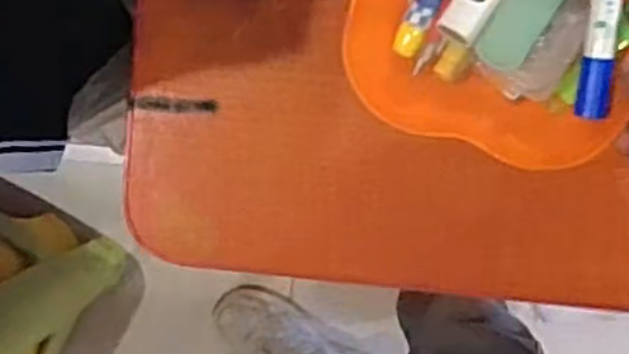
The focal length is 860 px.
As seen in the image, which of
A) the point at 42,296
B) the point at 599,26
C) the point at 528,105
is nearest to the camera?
the point at 599,26

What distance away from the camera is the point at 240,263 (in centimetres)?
55.0

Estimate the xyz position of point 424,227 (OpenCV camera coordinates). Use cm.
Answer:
(6.9, 3.1, 54.6)

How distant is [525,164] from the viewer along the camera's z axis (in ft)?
1.590

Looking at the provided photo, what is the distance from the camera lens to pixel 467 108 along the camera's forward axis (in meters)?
0.502

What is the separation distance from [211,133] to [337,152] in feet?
0.262

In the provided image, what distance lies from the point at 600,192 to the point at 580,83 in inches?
3.47

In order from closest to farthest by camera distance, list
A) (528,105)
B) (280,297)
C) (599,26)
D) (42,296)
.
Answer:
1. (599,26)
2. (528,105)
3. (42,296)
4. (280,297)

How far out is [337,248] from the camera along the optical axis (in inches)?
21.55

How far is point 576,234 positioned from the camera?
53.1 cm

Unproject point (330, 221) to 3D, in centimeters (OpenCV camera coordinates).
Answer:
(1.0, 2.7, 54.7)

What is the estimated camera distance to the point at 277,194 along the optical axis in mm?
544

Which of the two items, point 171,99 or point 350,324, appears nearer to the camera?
point 171,99

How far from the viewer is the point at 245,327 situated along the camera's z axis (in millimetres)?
1162

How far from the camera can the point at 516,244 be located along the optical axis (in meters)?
0.538

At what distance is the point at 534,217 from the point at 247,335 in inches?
27.17

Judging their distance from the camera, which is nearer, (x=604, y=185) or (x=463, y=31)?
(x=463, y=31)

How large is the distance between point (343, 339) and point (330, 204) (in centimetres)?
68.1

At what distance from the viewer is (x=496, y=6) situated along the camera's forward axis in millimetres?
471

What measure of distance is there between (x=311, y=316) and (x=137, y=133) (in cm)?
69.0

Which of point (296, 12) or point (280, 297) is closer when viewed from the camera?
point (296, 12)

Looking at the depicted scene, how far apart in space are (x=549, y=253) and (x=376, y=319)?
28.59 inches

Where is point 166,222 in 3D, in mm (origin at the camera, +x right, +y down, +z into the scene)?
(-92, 28, 547)
